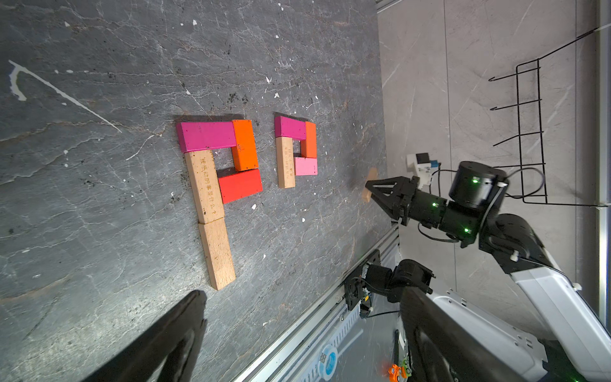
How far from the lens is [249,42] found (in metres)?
0.294

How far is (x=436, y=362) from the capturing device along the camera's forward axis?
0.079 metres

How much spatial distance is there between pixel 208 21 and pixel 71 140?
0.599ft

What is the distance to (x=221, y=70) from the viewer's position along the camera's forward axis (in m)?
0.263

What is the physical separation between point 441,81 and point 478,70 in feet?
0.288

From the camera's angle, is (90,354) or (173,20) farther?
(173,20)

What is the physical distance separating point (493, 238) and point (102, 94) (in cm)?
52.4

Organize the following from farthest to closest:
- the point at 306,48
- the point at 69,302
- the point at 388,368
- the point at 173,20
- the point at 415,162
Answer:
the point at 388,368, the point at 415,162, the point at 306,48, the point at 173,20, the point at 69,302

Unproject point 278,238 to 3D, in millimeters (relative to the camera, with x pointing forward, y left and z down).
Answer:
(331, 40, 81)

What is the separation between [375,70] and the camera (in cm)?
65.1

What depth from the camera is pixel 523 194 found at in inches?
22.56

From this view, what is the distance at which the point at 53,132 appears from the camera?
0.522 feet

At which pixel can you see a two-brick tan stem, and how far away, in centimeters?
[211,218], 23.5 centimeters

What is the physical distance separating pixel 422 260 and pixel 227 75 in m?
0.812

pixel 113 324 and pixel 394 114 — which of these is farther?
pixel 394 114

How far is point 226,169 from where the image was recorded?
0.871 ft

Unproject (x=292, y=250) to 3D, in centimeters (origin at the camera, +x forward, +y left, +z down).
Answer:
(35.4, 2.0, 10.5)

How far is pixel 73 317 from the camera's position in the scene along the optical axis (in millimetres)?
166
